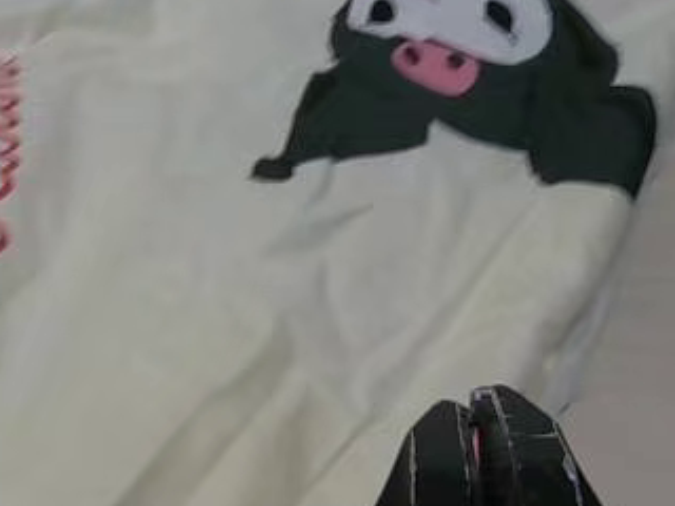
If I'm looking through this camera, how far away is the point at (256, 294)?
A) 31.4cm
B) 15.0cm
A
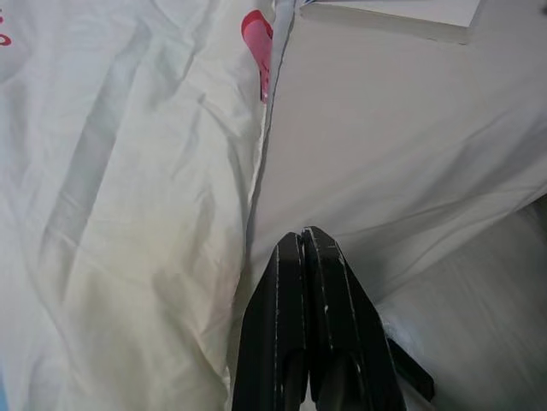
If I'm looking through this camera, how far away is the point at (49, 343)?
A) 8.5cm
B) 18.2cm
B
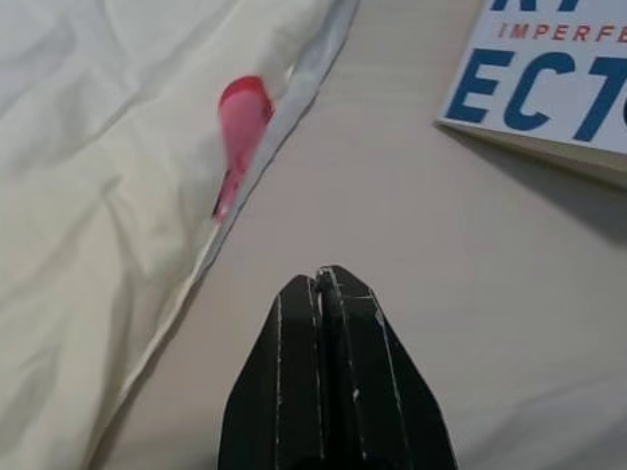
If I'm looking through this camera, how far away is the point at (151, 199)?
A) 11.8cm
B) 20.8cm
B
